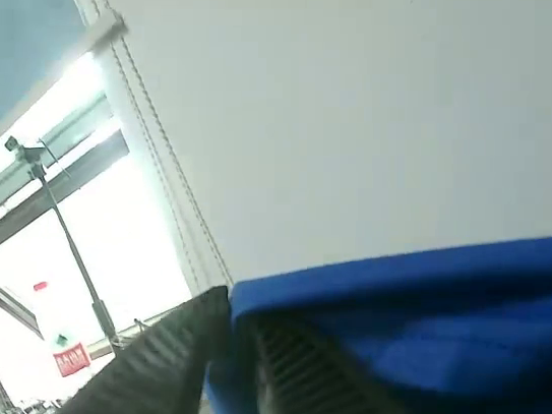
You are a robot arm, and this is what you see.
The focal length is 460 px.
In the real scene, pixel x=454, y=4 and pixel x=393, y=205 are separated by 23 cm, point to point.
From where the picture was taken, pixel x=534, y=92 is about 51 cm away.
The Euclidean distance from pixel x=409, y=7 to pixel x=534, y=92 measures 17 cm.
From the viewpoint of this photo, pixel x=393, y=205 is 57 cm away.
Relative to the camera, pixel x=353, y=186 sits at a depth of 59 cm.
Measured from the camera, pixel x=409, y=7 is 55 cm away.
